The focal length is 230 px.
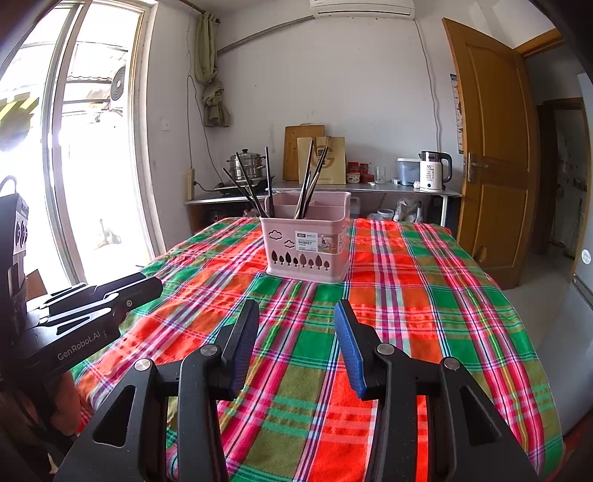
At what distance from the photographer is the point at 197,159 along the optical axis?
5.120 feet

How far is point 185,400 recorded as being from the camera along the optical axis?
2.00 inches

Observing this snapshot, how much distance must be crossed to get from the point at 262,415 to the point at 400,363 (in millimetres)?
169

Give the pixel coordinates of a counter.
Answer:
[333,189]

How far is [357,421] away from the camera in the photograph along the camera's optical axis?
0.156 m

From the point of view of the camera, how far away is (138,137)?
3.580 ft

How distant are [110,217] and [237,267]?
3586 mm

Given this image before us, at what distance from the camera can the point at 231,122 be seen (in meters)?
1.681

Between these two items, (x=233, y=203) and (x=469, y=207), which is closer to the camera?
(x=469, y=207)

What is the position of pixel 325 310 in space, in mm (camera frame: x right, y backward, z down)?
(44, -314, 87)

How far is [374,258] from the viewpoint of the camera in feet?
1.475

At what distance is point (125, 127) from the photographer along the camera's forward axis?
3.455ft

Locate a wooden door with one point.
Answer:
(489, 156)

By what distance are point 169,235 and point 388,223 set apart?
1.392m

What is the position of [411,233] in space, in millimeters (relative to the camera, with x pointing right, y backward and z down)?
(326, -573, -45)

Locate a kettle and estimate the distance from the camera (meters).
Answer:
(431, 171), 1.064 meters

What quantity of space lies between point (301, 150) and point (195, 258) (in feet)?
3.727

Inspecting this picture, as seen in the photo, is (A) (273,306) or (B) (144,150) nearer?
(A) (273,306)

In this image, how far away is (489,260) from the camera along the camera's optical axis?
117.1 centimetres

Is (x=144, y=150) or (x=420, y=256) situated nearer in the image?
(x=420, y=256)
